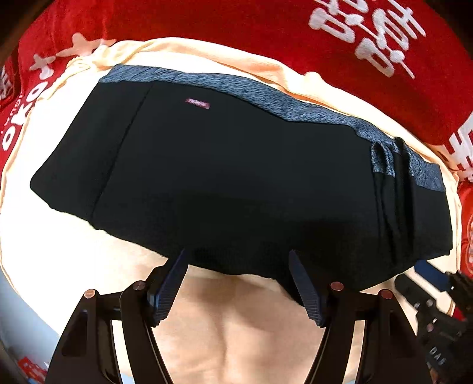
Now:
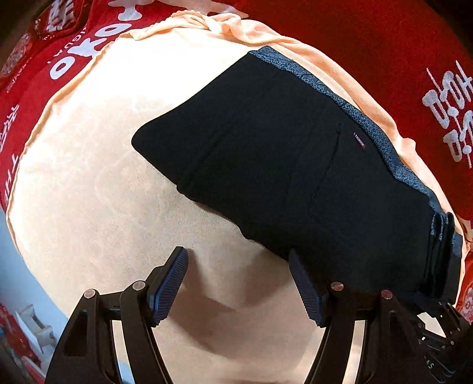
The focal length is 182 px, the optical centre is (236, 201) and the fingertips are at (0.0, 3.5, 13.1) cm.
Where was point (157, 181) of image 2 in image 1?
[73, 220]
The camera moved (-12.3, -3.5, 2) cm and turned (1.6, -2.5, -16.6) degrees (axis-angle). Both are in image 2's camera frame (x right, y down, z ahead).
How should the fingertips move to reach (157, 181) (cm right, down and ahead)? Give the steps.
Same point in image 1: (73, 220)
Lens distortion: too large to triangulate
Depth ≈ 13.9 cm
Right of the camera ≈ -6.6 cm
Down from the camera ≈ -1.6 cm
Offset = (right, down, depth) − fingertips = (-6.6, -1.6, 13.9) − (0.0, 3.5, 13.1) = (-6.6, -5.1, 0.8) cm
Would closing now pinch that exact spot? no
